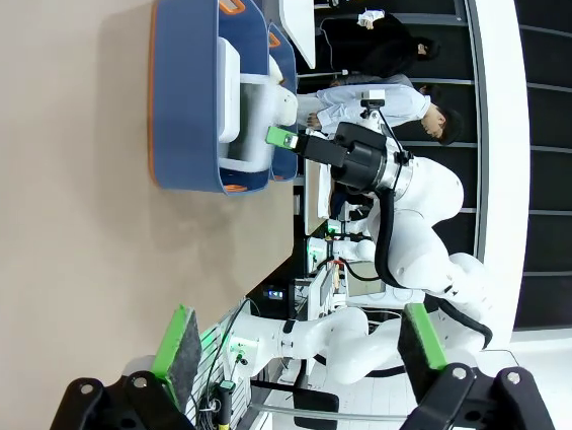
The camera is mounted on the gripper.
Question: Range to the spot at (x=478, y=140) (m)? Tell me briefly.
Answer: From the viewpoint of this photo, the spot at (x=478, y=140) is 4.29 metres away.

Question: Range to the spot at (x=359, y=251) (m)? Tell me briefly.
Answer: From the viewpoint of this photo, the spot at (x=359, y=251) is 2.18 metres away.

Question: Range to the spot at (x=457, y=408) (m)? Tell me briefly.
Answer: From the viewpoint of this photo, the spot at (x=457, y=408) is 0.08 metres away.

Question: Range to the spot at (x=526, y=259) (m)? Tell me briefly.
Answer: From the viewpoint of this photo, the spot at (x=526, y=259) is 3.96 metres away.

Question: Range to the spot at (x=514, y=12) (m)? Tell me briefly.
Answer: From the viewpoint of this photo, the spot at (x=514, y=12) is 3.71 metres away.

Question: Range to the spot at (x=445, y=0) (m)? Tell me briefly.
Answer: From the viewpoint of this photo, the spot at (x=445, y=0) is 4.44 metres away.

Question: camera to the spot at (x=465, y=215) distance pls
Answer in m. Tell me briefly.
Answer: Along the camera's viewing axis, the spot at (x=465, y=215) is 4.42 metres out.

